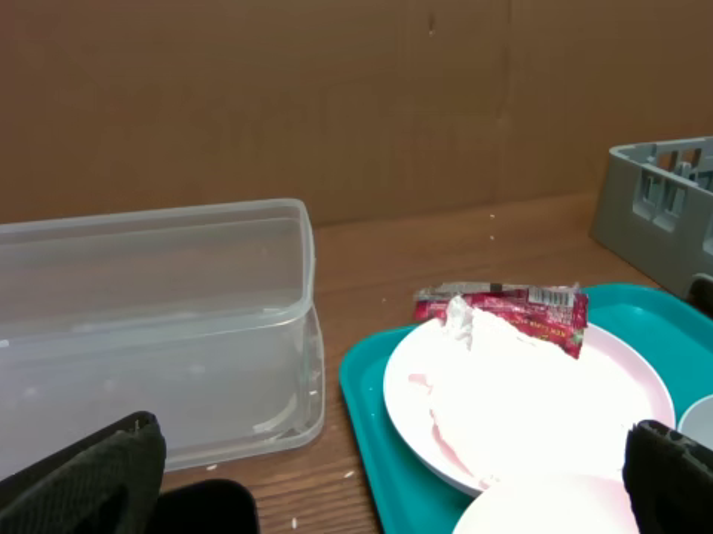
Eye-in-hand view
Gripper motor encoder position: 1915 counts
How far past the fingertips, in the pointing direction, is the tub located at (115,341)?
around 5.3 inches
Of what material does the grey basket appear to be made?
It appears to be made of plastic.
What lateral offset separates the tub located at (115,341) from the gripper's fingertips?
5.7 inches left
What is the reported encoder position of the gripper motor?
1915 counts
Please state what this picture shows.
The picture shows a wooden-looking surface holding clear plastic containers, a teal tray with white dishes and a red wrapper, and a grey basket.
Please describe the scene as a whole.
A brown tabletop stands against a plain brown backdrop, with translucent containers on the left and a teal tray on the right. The tray carries pale dishes, a crumpled white item and a shiny red wrapper, while a grey slotted basket sits behind it at the right. Dark gripper parts are visible along the lower edge of the view.
